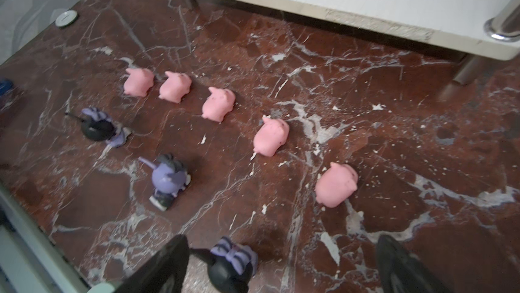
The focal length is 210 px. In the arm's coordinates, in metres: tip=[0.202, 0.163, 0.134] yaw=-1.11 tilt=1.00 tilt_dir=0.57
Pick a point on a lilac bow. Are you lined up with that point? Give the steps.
Lilac bow: at (239, 255)
Spot straight below the gripper: (302, 250)
Error right in the picture ≈ -0.044 m
Error up in the picture ≈ -0.004 m
Picture right, in the arm's axes = (cos(yaw), sin(yaw)) = (cos(-1.11), sin(-1.11)) = (0.445, -0.896)
Picture up, in the arm's axes = (-sin(yaw), cos(yaw)) = (0.896, 0.445)
Move = error right × picture right + error up × picture up = -0.044 × (0.445, -0.896) + (-0.004) × (0.896, 0.445) = (-0.023, 0.038) m
New position = tip + move = (0.202, 0.163) + (-0.023, 0.038) = (0.179, 0.201) m
Length of the move = √((-0.023)² + 0.038²) = 0.044 m
Lined up (within 0.02 m)? 0.044 ≥ 0.02, so no
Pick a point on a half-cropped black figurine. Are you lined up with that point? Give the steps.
Half-cropped black figurine: at (99, 127)
Spot straight below the gripper: (302, 250)
Error right in the picture ≈ -0.242 m
Error up in the picture ≈ 0.122 m
Picture right, in the arm's axes = (cos(yaw), sin(yaw)) = (cos(-1.11), sin(-1.11)) = (0.445, -0.896)
Picture up, in the arm's axes = (-sin(yaw), cos(yaw)) = (0.896, 0.445)
Move = error right × picture right + error up × picture up = -0.242 × (0.445, -0.896) + 0.122 × (0.896, 0.445) = (0.002, 0.271) m
New position = tip + move = (0.202, 0.163) + (0.002, 0.271) = (0.204, 0.434) m
Length of the move = √(0.002² + 0.271²) = 0.271 m
Lined up (within 0.02 m)? 0.271 ≥ 0.02, so no
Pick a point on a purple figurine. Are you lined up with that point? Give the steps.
Purple figurine: at (170, 176)
Spot straight below the gripper: (302, 250)
Error right in the picture ≈ -0.131 m
Error up in the picture ≈ 0.062 m
Picture right, in the arm's axes = (cos(yaw), sin(yaw)) = (cos(-1.11), sin(-1.11)) = (0.445, -0.896)
Picture up, in the arm's axes = (-sin(yaw), cos(yaw)) = (0.896, 0.445)
Move = error right × picture right + error up × picture up = -0.131 × (0.445, -0.896) + 0.062 × (0.896, 0.445) = (-0.003, 0.145) m
New position = tip + move = (0.202, 0.163) + (-0.003, 0.145) = (0.199, 0.308) m
Length of the move = √((-0.003)² + 0.145²) = 0.145 m
Lined up (within 0.02 m)? 0.145 ≥ 0.02, so no
